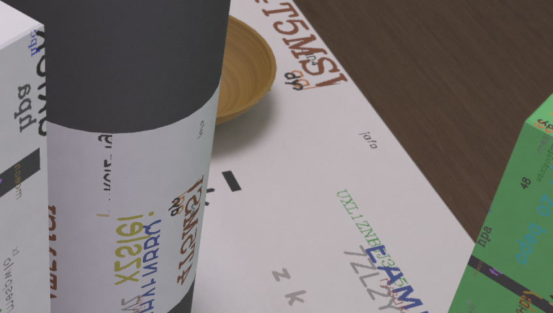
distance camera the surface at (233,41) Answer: 25.0 in
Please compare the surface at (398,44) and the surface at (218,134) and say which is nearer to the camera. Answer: the surface at (218,134)
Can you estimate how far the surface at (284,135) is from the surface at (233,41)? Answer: 3.1 in
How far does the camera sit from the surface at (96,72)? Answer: 13.0 in
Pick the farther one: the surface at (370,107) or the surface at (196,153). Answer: the surface at (370,107)
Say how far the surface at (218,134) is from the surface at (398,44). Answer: 53.9 in
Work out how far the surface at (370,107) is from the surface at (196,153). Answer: 10.7 in
